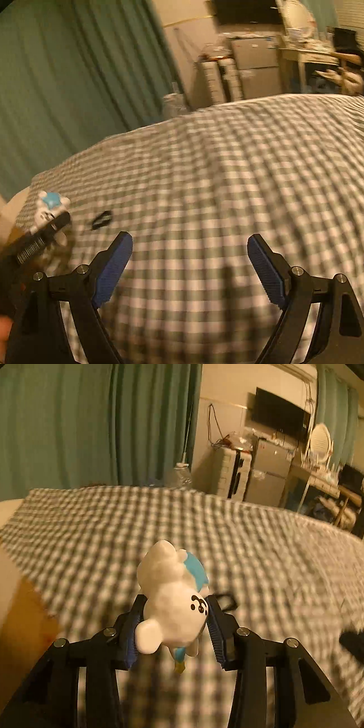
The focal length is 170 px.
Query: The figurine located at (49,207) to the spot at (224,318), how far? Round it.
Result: 22 cm
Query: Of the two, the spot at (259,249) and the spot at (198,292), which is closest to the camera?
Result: The spot at (259,249)
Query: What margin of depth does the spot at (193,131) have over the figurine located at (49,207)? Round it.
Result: 10 cm
